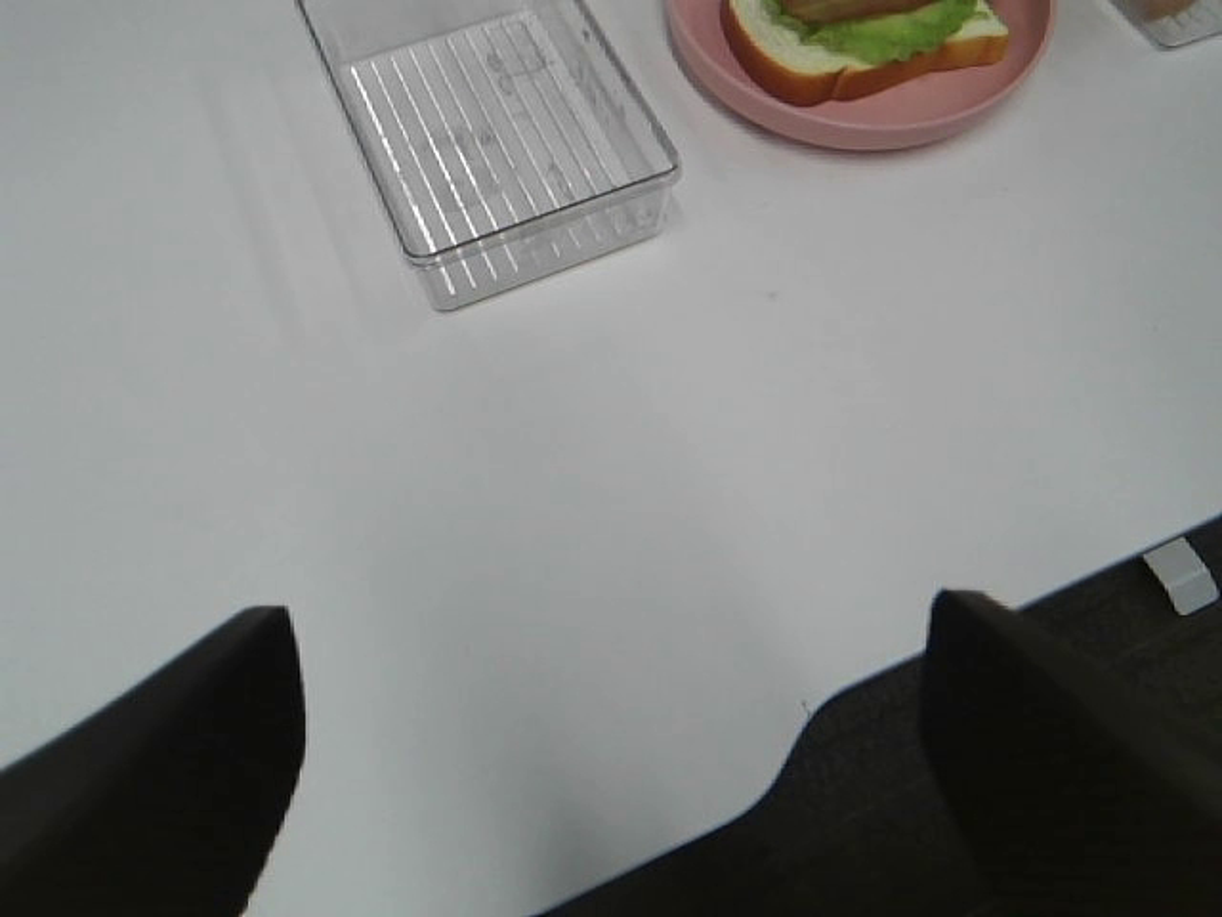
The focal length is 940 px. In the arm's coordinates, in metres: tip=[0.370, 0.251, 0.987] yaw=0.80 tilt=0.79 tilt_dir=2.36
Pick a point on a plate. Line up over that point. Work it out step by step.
Plate: at (898, 132)
Where the gripper would land: (585, 787)
Offset right in the picture: about 0.152 m
Offset up in the picture: about 0.304 m
Picture right, in the arm's axes = (cos(yaw), sin(yaw)) = (cos(0.80), sin(0.80)) = (0.697, 0.717)
Picture up, in the arm's axes = (-sin(yaw), cos(yaw)) = (-0.717, 0.697)
Move = offset right * picture right + offset up * picture up = 0.152 * (0.697, 0.717) + 0.304 * (-0.717, 0.697) = (-0.112, 0.321) m
Goal = tip + move = (0.370, 0.251) + (-0.112, 0.321) = (0.258, 0.572) m
Distance to move = sqrt((-0.112)^2 + 0.321^2) = 0.340 m
Lined up before moving (within 0.02 m)? 0.340 >= 0.02, so no
